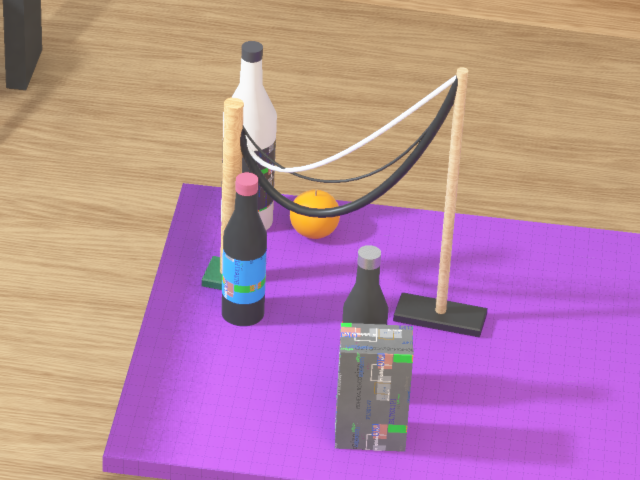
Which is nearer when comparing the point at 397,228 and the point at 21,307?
the point at 397,228

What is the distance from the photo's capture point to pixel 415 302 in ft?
11.842

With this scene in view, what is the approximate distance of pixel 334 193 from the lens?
510.5 centimetres

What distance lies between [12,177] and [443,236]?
5.816 feet

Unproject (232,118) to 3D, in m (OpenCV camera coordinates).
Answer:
(-0.118, -0.164, 3.473)

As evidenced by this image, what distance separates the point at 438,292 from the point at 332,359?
179mm

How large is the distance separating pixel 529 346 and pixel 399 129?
5.804ft

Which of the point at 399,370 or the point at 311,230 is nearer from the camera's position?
the point at 399,370

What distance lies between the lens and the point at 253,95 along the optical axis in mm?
3617

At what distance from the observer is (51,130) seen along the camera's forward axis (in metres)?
5.236

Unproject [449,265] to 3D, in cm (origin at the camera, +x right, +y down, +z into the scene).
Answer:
(17.8, 3.5, 354.4)

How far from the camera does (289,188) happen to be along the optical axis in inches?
201.26

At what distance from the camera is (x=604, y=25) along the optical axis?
5.610 meters

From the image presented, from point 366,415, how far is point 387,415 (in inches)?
1.07

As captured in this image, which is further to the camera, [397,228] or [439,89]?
[397,228]

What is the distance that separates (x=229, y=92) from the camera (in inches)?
211.50

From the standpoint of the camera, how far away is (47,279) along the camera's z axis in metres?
4.849
